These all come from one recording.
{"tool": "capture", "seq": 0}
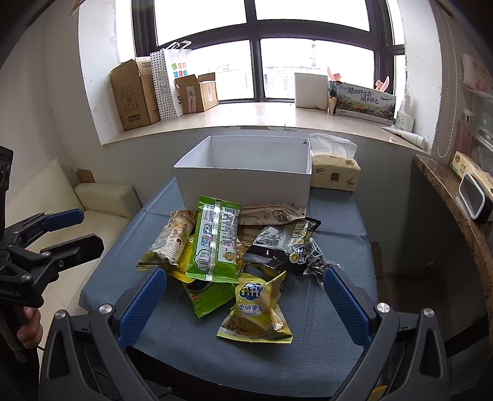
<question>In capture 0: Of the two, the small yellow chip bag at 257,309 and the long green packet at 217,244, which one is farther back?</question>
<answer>the long green packet</answer>
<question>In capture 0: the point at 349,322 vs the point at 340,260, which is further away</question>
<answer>the point at 340,260</answer>
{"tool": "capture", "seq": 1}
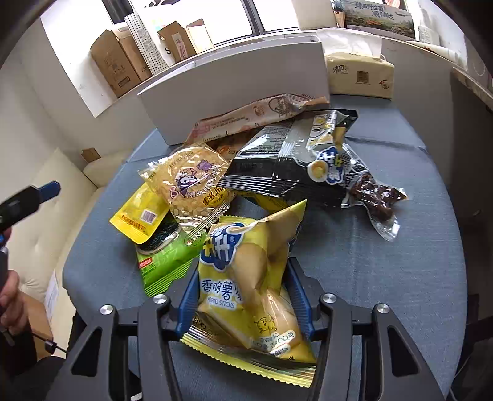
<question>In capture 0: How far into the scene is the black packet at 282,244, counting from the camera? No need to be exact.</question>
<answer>about 30 centimetres</answer>
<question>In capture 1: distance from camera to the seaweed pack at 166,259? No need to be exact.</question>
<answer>about 15 centimetres</answer>
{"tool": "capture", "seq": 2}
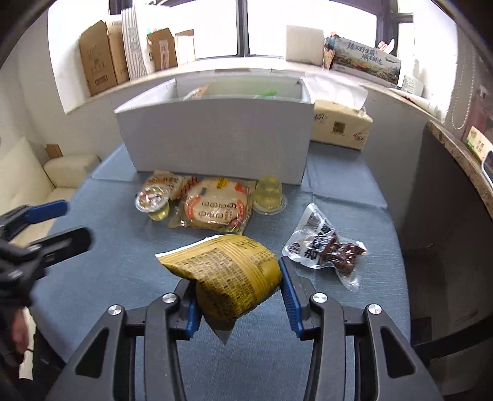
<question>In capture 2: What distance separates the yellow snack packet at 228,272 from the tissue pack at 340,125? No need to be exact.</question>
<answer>about 35 centimetres</answer>
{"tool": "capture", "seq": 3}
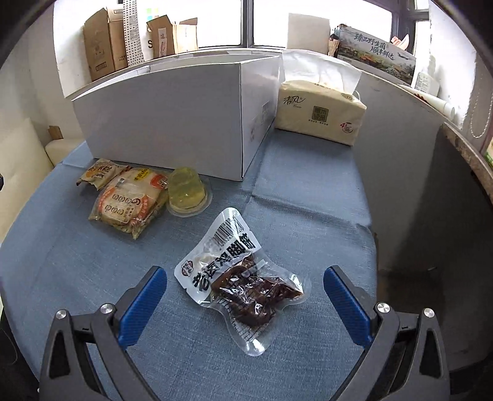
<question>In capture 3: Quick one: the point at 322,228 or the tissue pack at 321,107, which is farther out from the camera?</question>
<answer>the tissue pack at 321,107</answer>
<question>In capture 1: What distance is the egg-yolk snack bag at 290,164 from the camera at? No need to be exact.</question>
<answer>about 13 centimetres</answer>
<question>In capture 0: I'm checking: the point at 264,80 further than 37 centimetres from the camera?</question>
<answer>yes</answer>
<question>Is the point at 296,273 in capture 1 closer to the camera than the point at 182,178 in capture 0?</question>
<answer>yes</answer>
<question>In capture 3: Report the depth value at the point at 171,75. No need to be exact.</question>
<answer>about 12 centimetres</answer>
